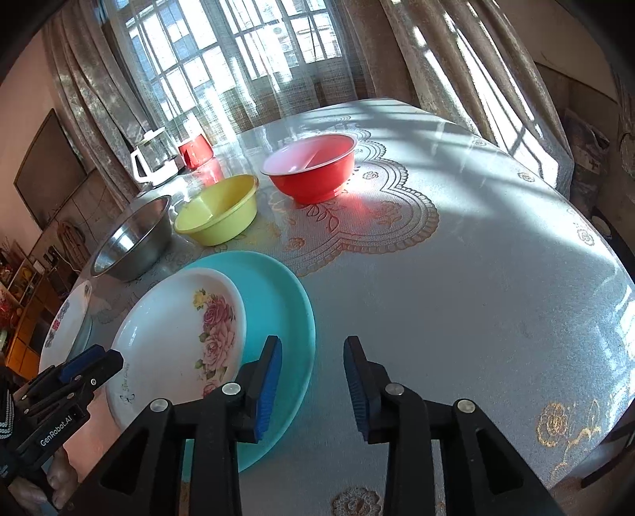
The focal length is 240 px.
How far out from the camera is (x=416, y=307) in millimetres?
153

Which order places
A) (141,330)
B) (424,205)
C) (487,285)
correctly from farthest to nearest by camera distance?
(424,205)
(141,330)
(487,285)

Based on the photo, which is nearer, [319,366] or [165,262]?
[319,366]

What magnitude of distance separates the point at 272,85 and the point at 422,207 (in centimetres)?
94.7

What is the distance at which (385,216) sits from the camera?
221mm

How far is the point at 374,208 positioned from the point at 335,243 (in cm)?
6.1

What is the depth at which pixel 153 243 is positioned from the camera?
271 mm

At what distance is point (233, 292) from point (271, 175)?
0.133m

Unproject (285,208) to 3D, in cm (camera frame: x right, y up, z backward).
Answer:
(-3.1, 8.2, -28.0)

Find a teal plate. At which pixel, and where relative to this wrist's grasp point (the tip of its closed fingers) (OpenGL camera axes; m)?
[278,313], offset (-0.025, 0.012, -0.038)

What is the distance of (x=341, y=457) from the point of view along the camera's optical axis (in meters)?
0.106

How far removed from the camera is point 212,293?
0.191 meters

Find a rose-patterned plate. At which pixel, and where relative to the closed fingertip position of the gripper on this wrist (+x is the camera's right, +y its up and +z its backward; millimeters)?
[174,341], offset (-119, -18, -52)

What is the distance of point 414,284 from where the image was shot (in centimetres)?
16.5

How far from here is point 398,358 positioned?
0.443 ft

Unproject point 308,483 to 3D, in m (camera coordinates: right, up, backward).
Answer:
(-0.002, -0.113, -0.099)

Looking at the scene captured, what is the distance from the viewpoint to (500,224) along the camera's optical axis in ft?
0.576

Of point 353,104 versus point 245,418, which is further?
point 353,104

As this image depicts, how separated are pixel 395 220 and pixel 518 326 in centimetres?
14.3
